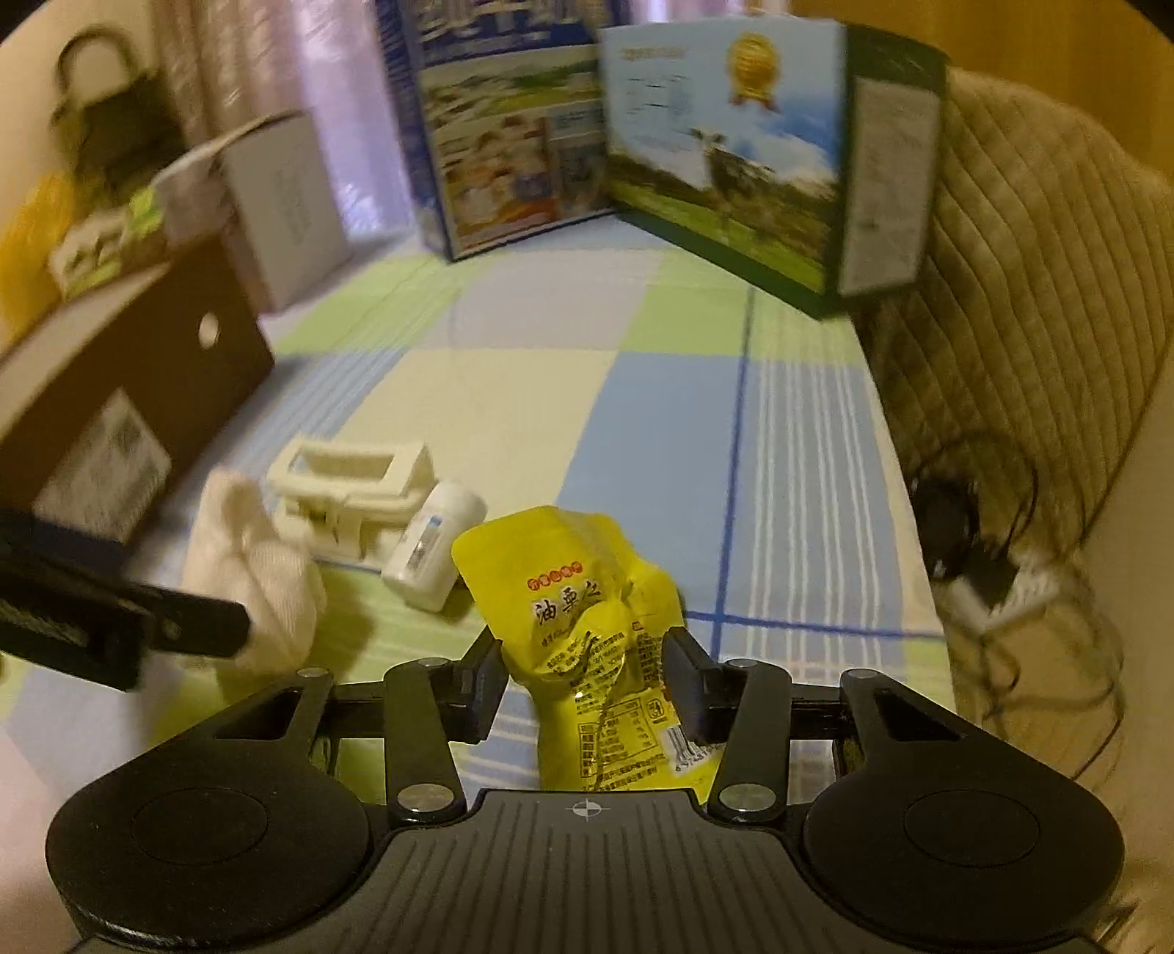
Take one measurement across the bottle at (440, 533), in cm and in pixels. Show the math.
Physical span ≈ 5.1 cm
Edges: (405, 602), (465, 487)
Apparent span = √((465 − 405)² + (602 − 487)²) = 130 px
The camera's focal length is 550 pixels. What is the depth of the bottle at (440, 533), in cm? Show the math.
Distance = focal length × physical span ÷ apparent span = 550 × 5.1 ÷ 130 = 21.6 cm
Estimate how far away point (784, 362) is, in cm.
30.3
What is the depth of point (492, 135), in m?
0.40
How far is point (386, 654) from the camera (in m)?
0.20
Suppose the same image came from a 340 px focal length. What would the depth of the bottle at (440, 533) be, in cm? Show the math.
Distance = focal length × physical span ÷ apparent span = 340 × 5.1 ÷ 130 = 13.3 cm
